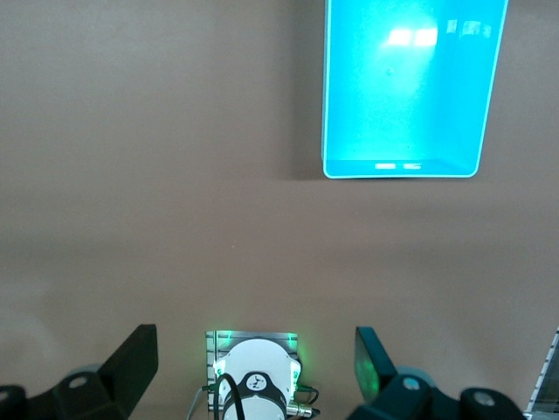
greater camera distance (point x=80, y=403, point x=65, y=49): point x=65, y=49
point x=128, y=94–point x=387, y=308 distance (centimetres): 64.5
point x=387, y=308 camera distance (centimetres): 71.4
depth at point x=127, y=136 (centimetres): 59.1
